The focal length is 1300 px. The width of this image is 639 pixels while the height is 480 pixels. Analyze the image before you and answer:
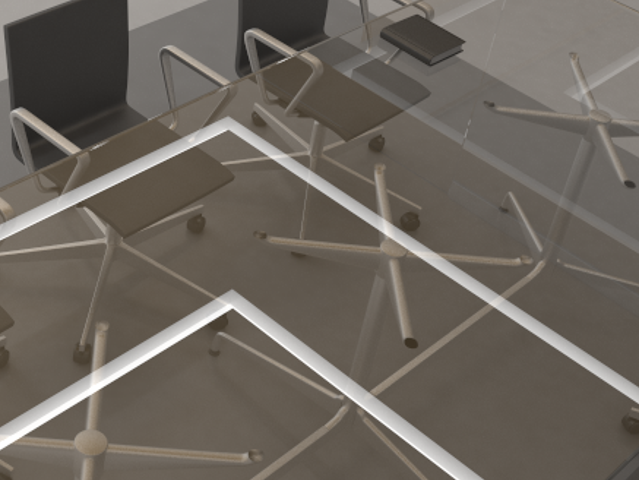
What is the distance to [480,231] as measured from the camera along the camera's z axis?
3054mm

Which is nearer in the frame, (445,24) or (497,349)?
(497,349)

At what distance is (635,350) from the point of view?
283 centimetres

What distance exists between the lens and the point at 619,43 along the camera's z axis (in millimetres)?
3880

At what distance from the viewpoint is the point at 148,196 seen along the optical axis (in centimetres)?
294

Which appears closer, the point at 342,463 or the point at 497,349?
the point at 342,463

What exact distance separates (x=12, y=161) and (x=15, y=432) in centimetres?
192

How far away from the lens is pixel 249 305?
2.72 meters

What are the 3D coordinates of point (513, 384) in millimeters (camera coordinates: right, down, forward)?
(388, 287, 2682)

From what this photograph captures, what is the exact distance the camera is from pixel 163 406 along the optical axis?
8.07 ft

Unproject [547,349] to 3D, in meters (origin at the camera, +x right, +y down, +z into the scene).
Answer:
(0.47, 0.22, 2.78)

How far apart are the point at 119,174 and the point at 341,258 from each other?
1.81 feet

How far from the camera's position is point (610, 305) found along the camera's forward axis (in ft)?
9.62

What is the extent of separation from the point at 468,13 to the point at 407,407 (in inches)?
65.2

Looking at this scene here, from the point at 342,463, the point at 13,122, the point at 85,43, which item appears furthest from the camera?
the point at 85,43

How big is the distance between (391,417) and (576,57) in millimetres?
1614

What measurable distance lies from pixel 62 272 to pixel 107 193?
0.29m

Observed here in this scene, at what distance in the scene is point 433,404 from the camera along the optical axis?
259 cm

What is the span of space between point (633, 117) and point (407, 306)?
1110mm

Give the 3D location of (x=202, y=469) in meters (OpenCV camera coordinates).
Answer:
(-0.21, 0.41, 2.36)

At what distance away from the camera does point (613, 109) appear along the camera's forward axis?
3582 mm

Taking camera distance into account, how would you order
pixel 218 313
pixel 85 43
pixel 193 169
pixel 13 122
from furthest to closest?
1. pixel 85 43
2. pixel 13 122
3. pixel 193 169
4. pixel 218 313

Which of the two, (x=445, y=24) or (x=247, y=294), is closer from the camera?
(x=247, y=294)
